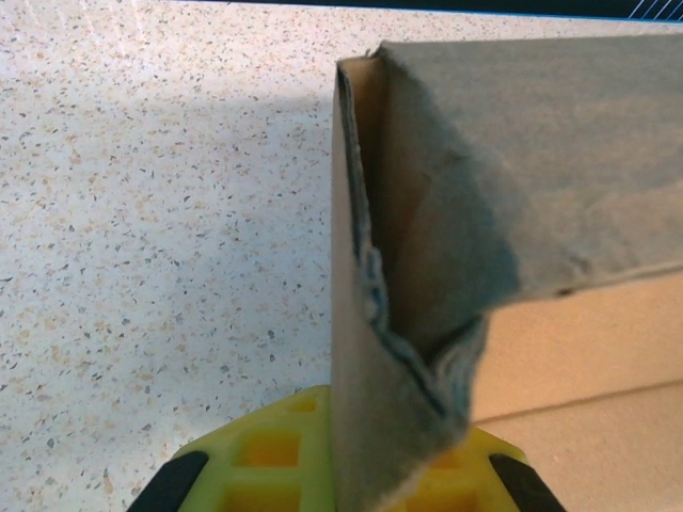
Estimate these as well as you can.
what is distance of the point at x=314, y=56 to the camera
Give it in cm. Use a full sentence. The z-distance from the camera to the point at x=314, y=56 is 30.8 cm.
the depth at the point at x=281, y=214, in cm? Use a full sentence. The camera is separated from the point at x=281, y=214 by 23.8 cm.
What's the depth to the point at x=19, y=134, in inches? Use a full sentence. The z-distance from the camera to the point at x=19, y=134 is 9.1 in.
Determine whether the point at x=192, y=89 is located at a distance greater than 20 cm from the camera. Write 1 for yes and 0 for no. 1
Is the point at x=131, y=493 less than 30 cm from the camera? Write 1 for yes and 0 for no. 1
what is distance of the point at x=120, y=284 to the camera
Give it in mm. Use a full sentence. The point at x=120, y=284 sits 202 mm from the camera.
